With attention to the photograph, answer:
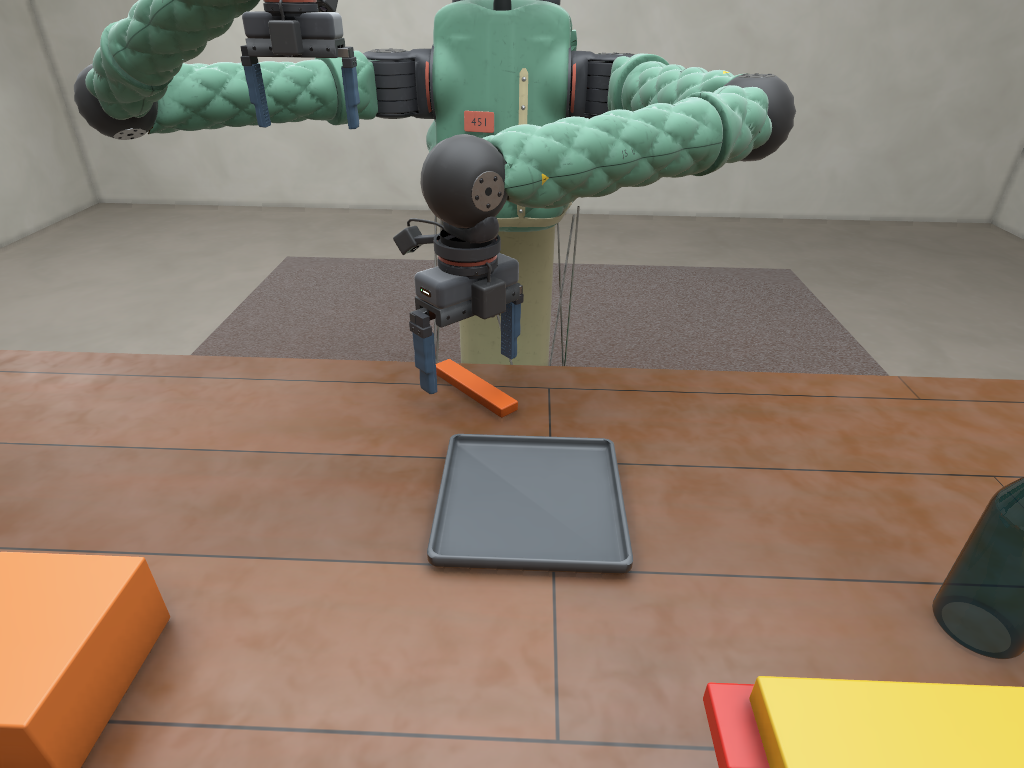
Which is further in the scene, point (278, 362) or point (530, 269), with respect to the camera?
point (530, 269)

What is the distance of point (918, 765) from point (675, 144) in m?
0.61

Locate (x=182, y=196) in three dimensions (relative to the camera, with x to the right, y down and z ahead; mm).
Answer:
(-2309, -1314, 4312)

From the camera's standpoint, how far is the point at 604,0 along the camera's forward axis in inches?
141.82

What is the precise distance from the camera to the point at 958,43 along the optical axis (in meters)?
3.65

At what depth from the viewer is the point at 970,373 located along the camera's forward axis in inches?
97.79

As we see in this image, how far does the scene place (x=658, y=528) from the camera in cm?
55.1

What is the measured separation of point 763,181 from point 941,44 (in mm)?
1187

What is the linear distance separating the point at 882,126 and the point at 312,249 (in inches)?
143.02

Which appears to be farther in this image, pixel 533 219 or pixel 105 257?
pixel 105 257

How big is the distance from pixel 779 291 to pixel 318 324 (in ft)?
7.42

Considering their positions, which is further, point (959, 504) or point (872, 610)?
point (959, 504)

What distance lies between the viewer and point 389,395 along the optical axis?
72.9cm

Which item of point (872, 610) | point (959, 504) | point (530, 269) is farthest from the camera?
point (530, 269)

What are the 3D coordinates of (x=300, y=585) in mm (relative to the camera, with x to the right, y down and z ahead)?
(-169, 161, 493)

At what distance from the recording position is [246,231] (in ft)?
12.69

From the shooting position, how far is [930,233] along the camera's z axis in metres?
4.00

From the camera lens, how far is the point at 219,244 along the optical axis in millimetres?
3660

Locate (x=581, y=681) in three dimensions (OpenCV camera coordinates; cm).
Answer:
(4.8, 20.6, 42.6)

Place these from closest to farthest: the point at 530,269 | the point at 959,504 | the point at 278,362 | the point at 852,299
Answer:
the point at 959,504 → the point at 278,362 → the point at 530,269 → the point at 852,299

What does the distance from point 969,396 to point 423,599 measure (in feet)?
2.27

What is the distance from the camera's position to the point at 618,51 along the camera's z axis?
3.74 meters

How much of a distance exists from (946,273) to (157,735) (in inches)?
160.86
